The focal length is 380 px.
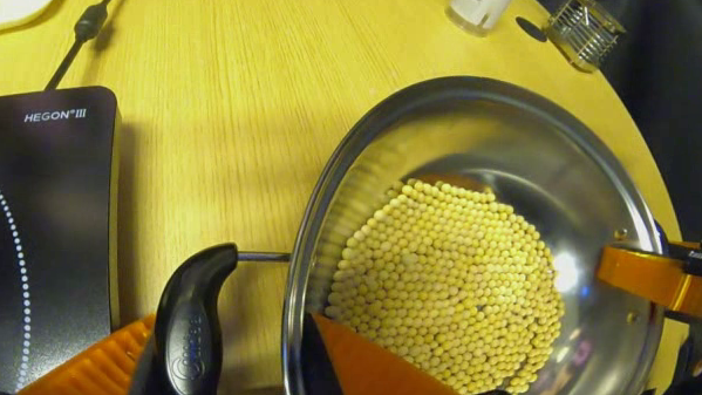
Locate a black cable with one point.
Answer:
(93,20)

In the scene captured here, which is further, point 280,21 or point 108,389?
point 280,21

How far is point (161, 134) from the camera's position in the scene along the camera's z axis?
0.195 m

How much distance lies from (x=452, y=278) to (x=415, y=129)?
0.325 ft

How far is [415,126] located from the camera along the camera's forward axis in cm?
19.5

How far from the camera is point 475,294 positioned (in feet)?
0.703

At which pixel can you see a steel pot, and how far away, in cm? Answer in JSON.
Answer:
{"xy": [542, 154], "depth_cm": 23.0}

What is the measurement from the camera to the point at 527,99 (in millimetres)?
204

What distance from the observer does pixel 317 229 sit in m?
0.138

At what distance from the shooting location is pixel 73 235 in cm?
11.3

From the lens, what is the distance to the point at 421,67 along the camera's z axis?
0.301m

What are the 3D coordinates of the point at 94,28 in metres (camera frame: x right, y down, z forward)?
(-0.166, -0.133, 0.185)

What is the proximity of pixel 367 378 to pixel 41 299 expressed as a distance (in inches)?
4.70

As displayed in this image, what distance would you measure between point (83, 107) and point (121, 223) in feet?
0.235

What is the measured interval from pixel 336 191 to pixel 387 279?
7.9cm

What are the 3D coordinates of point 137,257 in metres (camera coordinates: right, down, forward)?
(-0.104, 0.036, 0.162)

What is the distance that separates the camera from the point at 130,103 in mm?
197

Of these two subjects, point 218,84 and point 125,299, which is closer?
point 125,299

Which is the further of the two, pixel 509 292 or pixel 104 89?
pixel 509 292
